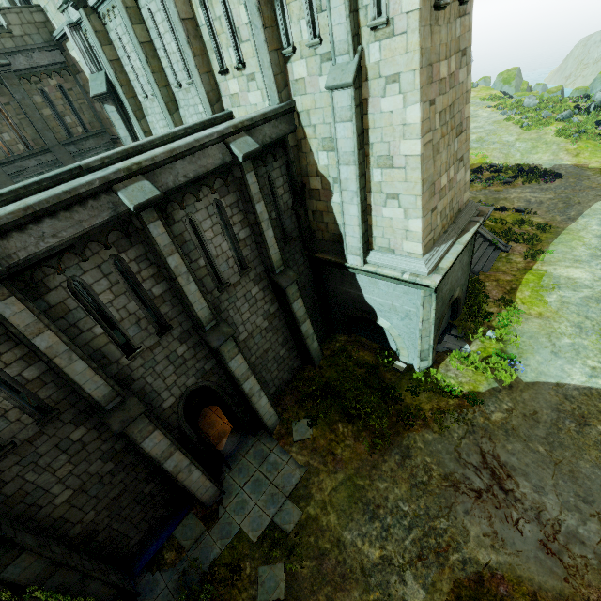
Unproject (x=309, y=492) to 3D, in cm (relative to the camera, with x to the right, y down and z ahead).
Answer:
(31, 666, 1042)

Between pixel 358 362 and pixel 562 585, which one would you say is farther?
pixel 358 362

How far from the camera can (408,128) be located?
783 centimetres

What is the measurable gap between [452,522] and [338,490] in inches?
137

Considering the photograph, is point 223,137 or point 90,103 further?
point 90,103

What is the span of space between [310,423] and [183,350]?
5742 mm

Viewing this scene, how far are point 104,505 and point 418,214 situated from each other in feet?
40.7

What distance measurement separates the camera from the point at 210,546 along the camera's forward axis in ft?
31.9

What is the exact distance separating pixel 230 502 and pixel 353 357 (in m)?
7.19

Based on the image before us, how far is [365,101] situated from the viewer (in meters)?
8.16

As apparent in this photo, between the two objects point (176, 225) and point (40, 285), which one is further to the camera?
point (176, 225)

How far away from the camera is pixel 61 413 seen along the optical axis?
732 cm

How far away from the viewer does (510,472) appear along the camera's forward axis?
9500 millimetres

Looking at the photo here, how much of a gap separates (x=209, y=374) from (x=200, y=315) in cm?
245

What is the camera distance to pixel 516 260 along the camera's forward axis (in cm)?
1695

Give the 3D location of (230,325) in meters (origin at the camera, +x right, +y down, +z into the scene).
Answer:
(-2.44, 0.87, 10.48)

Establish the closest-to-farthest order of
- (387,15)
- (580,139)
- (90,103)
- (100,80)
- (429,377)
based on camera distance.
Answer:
(387,15), (429,377), (100,80), (90,103), (580,139)

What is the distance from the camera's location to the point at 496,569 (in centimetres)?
795

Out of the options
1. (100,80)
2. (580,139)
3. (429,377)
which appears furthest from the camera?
(580,139)

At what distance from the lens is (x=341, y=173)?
9.27 m

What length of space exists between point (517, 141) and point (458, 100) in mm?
27200

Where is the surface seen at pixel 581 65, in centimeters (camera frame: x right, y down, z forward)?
(5934, -4964, 6341)

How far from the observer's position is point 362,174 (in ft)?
30.1
